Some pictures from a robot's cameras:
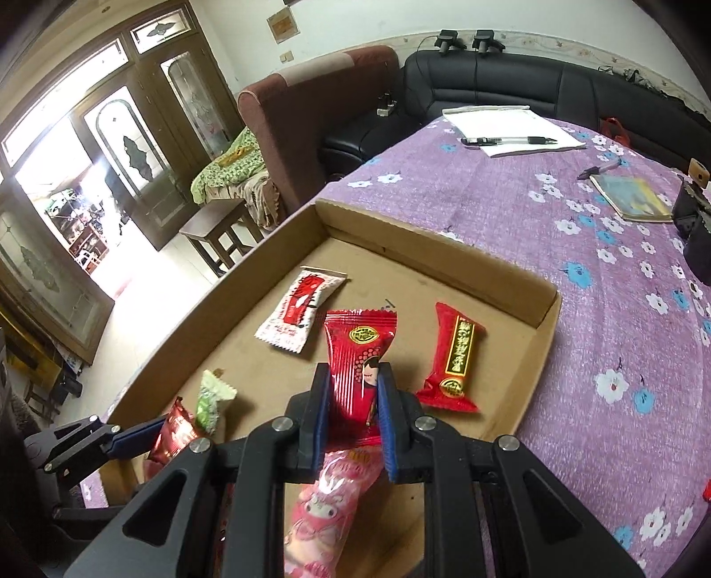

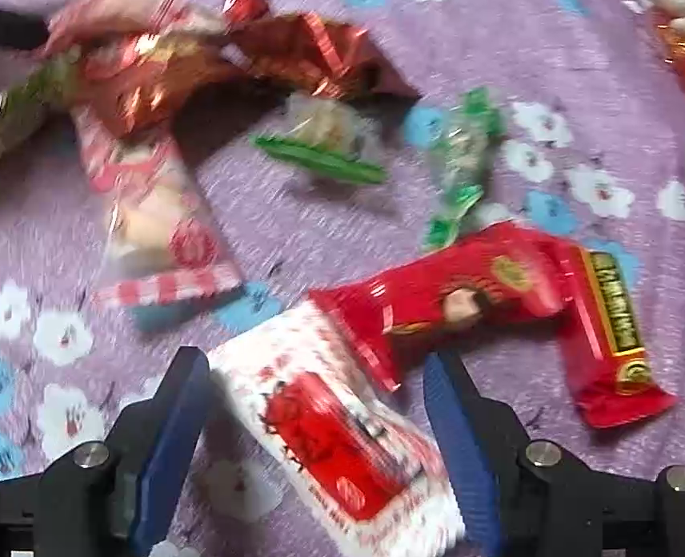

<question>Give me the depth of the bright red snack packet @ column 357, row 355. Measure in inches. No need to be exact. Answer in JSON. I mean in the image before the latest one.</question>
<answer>{"value_in": 5}</answer>
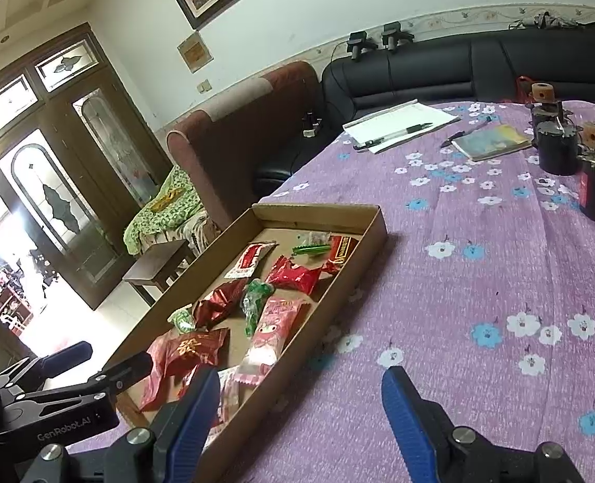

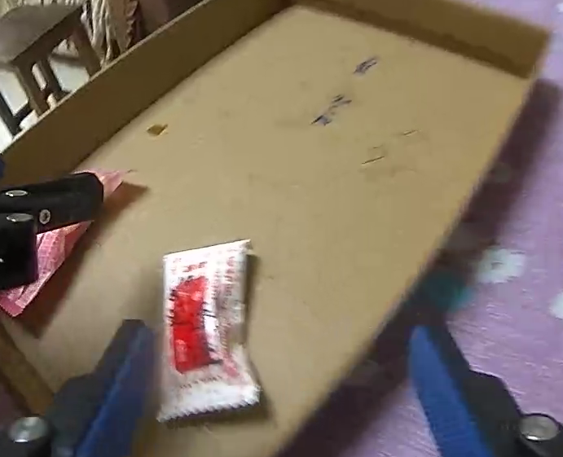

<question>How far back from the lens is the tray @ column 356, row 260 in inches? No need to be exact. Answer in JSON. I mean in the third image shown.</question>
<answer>{"value_in": 11}</answer>
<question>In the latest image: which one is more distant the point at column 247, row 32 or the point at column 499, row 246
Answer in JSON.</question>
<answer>{"value": "point at column 247, row 32"}</answer>
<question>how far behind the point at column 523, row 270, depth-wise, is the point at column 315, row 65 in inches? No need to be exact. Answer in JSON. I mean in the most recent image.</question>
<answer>{"value_in": 4}</answer>
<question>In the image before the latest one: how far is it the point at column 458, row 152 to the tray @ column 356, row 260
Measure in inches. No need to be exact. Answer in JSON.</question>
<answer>{"value_in": 11}</answer>
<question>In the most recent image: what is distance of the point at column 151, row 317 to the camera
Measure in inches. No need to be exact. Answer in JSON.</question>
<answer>{"value_in": 8}</answer>
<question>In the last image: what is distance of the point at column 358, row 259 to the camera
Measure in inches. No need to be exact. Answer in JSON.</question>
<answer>{"value_in": 8}</answer>
